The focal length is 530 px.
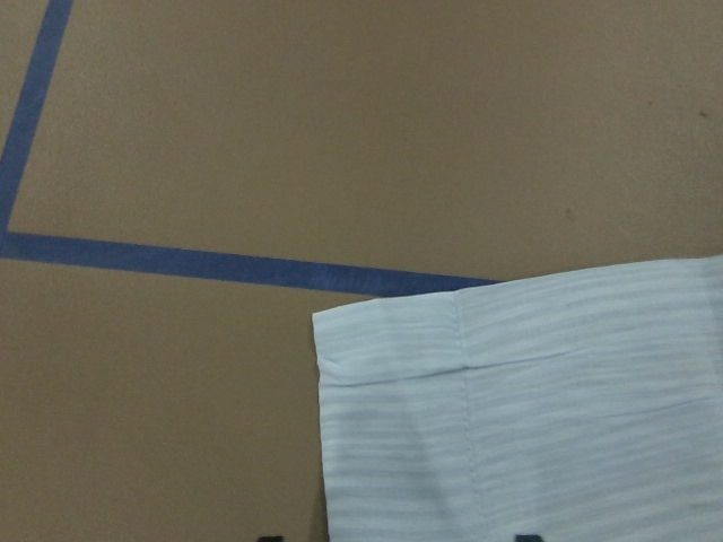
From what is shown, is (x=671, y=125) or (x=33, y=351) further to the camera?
(x=671, y=125)

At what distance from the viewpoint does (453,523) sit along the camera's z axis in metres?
0.160

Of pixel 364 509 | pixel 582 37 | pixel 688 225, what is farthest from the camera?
pixel 582 37

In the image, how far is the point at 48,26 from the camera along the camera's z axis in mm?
209

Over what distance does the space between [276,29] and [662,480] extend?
21.1 centimetres

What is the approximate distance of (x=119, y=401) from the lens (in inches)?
6.71

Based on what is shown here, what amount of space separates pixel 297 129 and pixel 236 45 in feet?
0.147

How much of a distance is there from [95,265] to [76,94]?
7.0 centimetres

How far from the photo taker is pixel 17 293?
0.180 m

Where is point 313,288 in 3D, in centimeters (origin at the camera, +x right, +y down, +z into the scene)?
(-1.7, 0.5, 18.1)

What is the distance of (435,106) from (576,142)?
54 mm

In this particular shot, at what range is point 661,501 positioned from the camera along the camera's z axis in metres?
0.162

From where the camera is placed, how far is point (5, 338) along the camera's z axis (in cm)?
17.6

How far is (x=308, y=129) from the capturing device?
19.7 centimetres

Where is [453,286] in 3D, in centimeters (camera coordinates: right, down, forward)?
(3.2, 0.4, 18.2)

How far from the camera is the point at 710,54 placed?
20.7 cm

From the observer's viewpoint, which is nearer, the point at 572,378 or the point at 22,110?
the point at 572,378

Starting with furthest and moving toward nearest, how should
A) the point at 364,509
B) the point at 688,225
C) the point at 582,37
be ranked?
the point at 582,37, the point at 688,225, the point at 364,509

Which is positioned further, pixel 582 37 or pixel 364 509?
pixel 582 37

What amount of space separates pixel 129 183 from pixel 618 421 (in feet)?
0.612

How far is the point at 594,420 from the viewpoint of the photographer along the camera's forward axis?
0.554ft

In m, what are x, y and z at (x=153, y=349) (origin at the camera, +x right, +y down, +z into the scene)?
(-0.070, 0.025, 0.175)

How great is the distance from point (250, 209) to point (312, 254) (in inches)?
1.11
